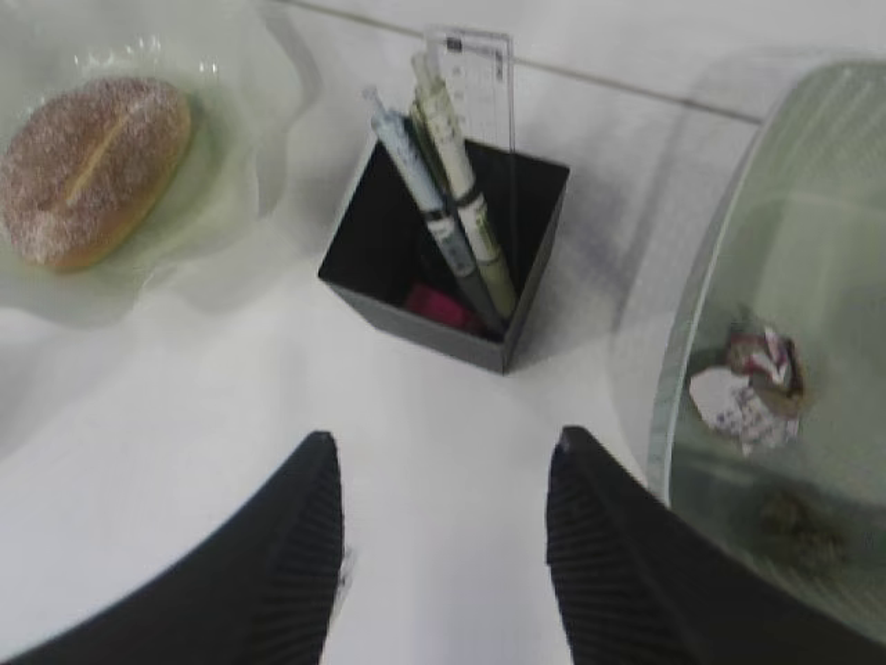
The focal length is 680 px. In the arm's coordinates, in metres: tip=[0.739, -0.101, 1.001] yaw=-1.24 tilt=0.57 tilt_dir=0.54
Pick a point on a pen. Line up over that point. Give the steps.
Pen: at (389, 125)
Going straight down, the gripper lands at: (488, 411)
Error right in the image: about -0.030 m
Error up in the image: about 0.104 m
Image right, in the arm's axes = (cos(yaw), sin(yaw)) = (cos(-1.24), sin(-1.24)) = (0.325, -0.946)
Image up, in the arm's axes = (-sin(yaw), cos(yaw)) = (0.946, 0.325)
Move = error right * image right + error up * image up = -0.030 * (0.325, -0.946) + 0.104 * (0.946, 0.325) = (0.089, 0.062) m
Goal = tip + move = (0.739, -0.101) + (0.089, 0.062) = (0.828, -0.039) m
Distance to move = sqrt(0.089^2 + 0.062^2) = 0.108 m
Lined up to begin with (within 0.02 m)? 0.108 >= 0.02, so no
